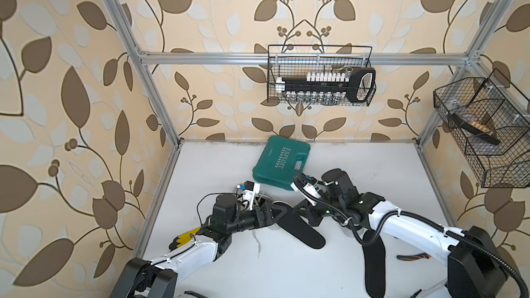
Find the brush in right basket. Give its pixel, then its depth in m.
(472, 123), 0.763 m
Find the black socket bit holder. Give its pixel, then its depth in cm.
(359, 85), 85.8 cm
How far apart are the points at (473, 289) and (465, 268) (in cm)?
4.2
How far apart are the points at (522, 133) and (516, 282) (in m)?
0.496
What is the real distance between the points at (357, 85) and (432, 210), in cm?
57.0
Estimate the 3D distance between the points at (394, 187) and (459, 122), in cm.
38.7
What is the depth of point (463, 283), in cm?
44.3
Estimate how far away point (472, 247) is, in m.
0.435
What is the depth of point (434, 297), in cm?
56.3
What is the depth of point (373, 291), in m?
0.804
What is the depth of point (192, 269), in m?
0.550
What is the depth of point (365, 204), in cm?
61.5
